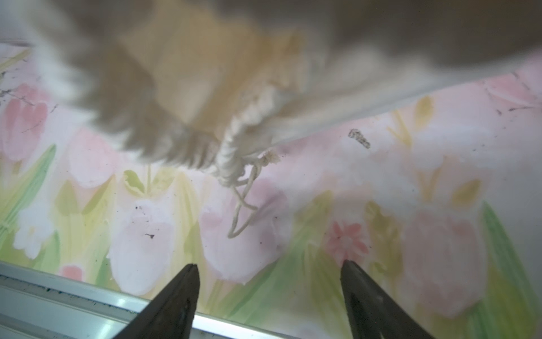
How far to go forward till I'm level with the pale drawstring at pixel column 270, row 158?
7.2 cm.
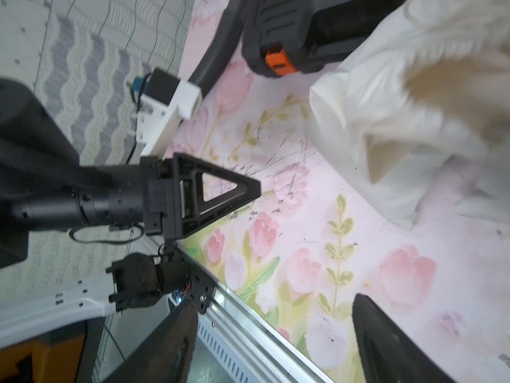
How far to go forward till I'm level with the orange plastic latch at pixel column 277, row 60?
31.3 cm.
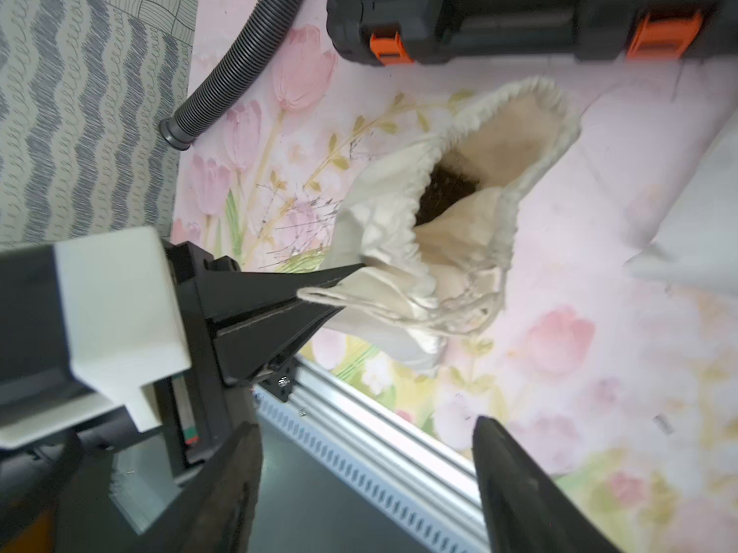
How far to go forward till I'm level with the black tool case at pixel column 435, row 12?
29.4 cm.
